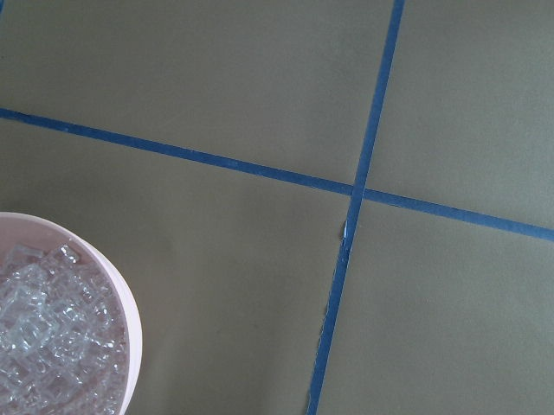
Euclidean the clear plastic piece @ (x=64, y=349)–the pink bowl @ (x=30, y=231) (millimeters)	96
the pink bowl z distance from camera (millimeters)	310
